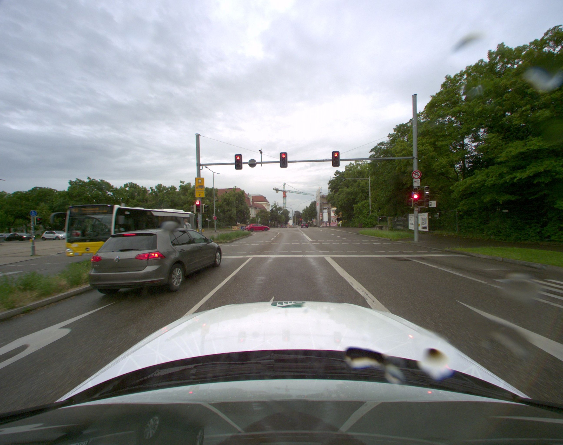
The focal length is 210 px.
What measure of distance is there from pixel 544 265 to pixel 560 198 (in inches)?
241

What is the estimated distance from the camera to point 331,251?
1049 centimetres

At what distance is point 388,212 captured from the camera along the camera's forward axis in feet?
91.3

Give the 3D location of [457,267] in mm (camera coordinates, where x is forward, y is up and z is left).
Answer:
(6756, -1458, -5511)

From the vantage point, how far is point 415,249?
10.8 meters

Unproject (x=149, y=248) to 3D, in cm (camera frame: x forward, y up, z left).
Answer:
(432, -55, 279)

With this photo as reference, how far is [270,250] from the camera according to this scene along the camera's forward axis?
429 inches

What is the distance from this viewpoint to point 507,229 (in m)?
12.4

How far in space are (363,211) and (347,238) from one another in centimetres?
2466

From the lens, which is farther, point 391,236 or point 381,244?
point 391,236

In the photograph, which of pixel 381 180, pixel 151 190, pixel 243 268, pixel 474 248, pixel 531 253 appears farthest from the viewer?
pixel 151 190

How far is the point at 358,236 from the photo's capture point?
21.2 metres

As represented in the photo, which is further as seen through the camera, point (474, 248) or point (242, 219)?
point (242, 219)

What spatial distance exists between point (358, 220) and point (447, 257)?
33.5 m

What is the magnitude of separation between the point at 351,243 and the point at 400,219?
14757 mm

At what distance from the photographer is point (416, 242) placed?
14.0 metres

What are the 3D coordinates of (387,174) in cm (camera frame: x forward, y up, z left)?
(2212, 487, -1069)

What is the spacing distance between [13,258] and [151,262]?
17.8m

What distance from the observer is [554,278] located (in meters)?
5.37

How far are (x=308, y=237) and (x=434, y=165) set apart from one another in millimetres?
10882

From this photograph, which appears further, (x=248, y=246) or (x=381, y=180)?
(x=381, y=180)

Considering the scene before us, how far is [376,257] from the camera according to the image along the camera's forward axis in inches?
344

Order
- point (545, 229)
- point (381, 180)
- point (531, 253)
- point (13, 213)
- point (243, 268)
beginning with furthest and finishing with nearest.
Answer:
point (13, 213) > point (381, 180) > point (545, 229) > point (531, 253) > point (243, 268)
